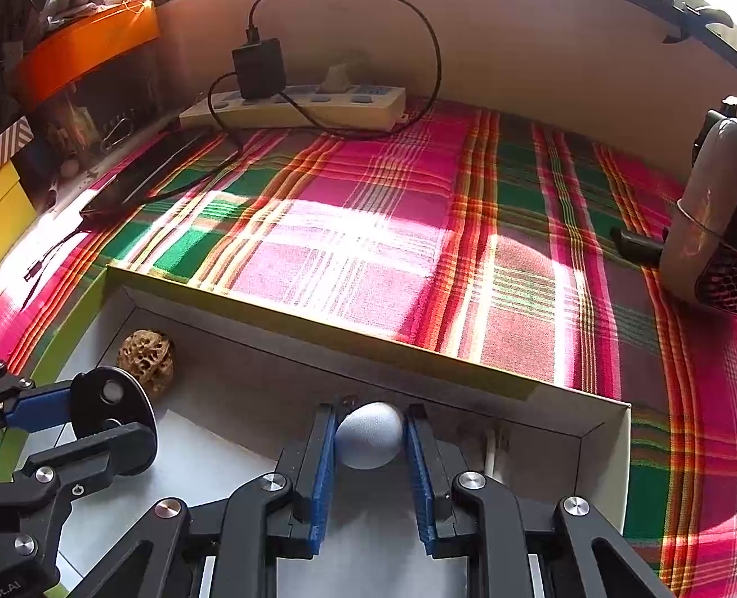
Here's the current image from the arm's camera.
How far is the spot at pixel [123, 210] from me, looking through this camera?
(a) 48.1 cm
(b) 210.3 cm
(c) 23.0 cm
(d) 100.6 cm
c
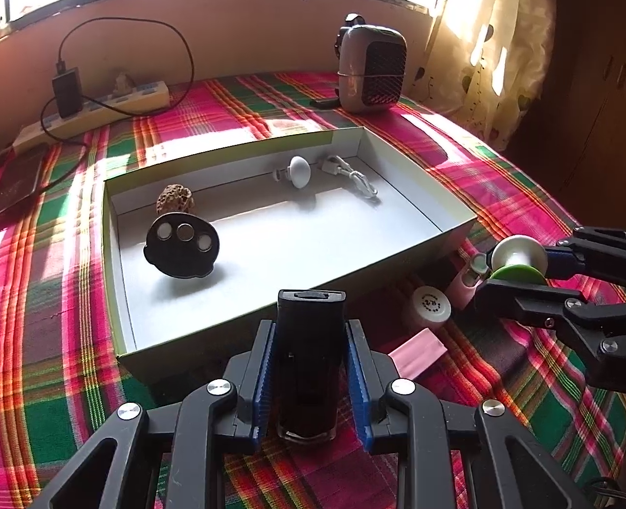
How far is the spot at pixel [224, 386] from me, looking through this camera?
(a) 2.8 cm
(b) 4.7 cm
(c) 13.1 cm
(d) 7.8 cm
d
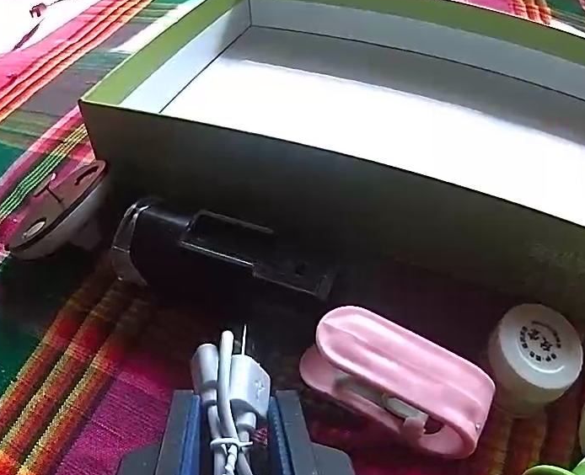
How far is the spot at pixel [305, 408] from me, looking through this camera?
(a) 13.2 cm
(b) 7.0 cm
a
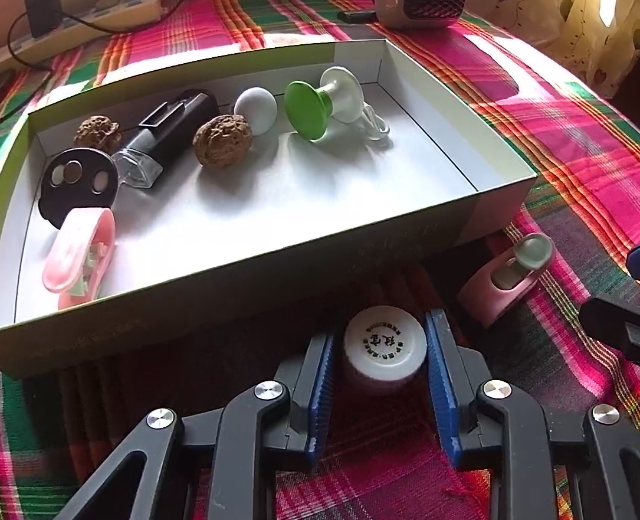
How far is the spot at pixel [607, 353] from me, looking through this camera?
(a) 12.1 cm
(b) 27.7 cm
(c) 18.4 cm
a
